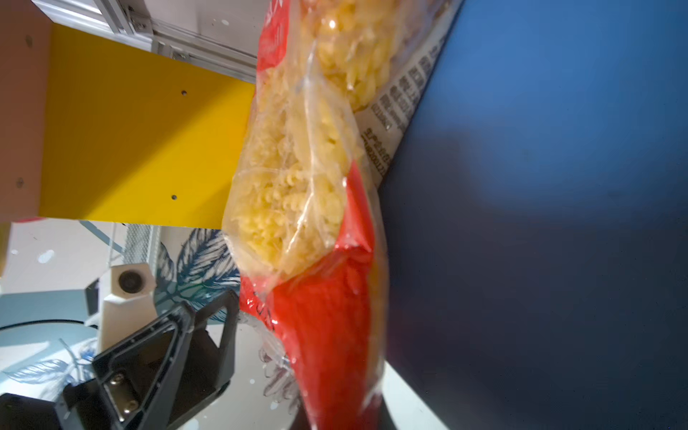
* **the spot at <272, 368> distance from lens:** 58 cm
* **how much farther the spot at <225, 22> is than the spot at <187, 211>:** 13 cm
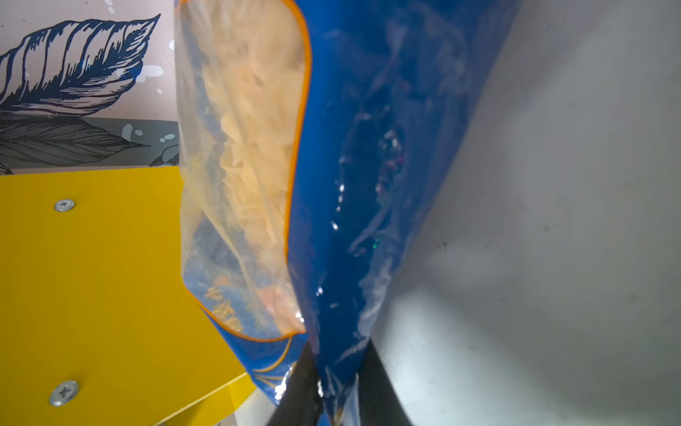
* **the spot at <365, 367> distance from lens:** 7 cm
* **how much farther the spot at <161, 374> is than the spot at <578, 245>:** 9 cm
